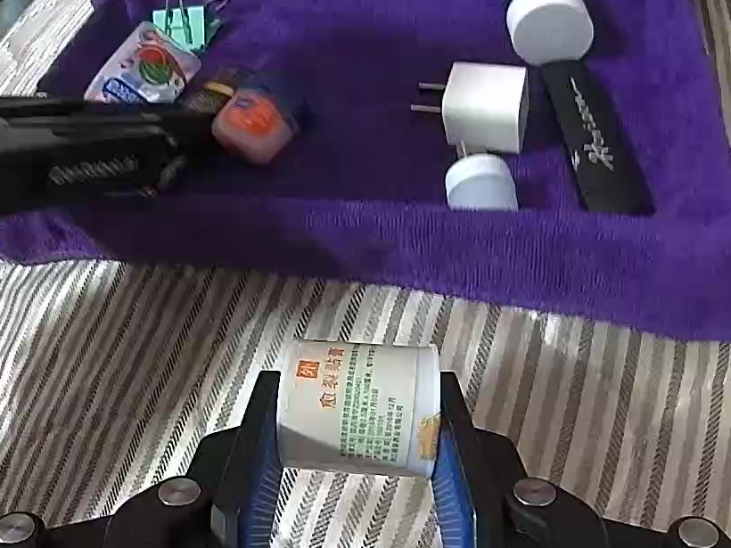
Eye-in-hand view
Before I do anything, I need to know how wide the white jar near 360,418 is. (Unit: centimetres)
3.2
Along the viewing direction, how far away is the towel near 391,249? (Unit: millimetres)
168
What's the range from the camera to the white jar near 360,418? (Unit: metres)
0.100
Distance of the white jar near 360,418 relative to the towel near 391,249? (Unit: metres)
0.076
